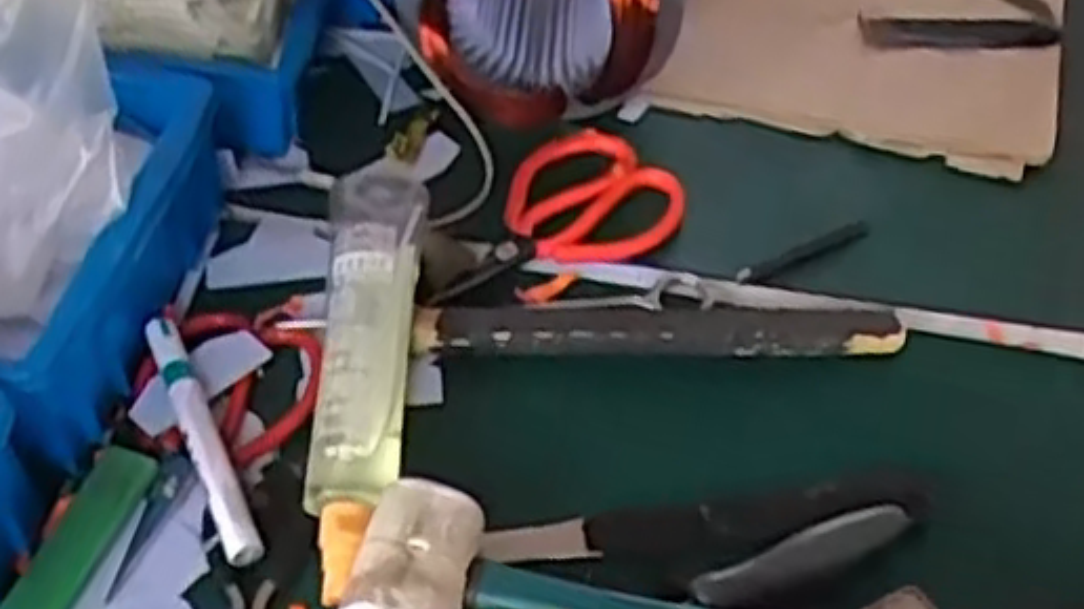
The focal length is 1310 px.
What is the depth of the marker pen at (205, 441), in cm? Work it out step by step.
Edge pixels: (158, 316), (249, 565)
Real size parallel to the image plane: about 12.2 cm
Apparent size = sqrt((249 - 158)^2 + (565 - 316)^2) = 265 px
Depth = focal length * real size / apparent size = 1310 * 12.2 / 265 = 60.3 cm
